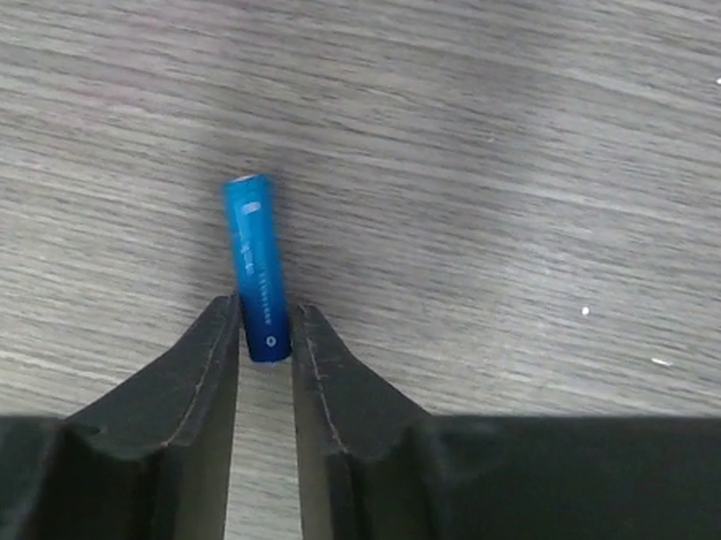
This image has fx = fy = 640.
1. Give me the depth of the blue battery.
about 13.8 cm
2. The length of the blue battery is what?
about 4.1 cm
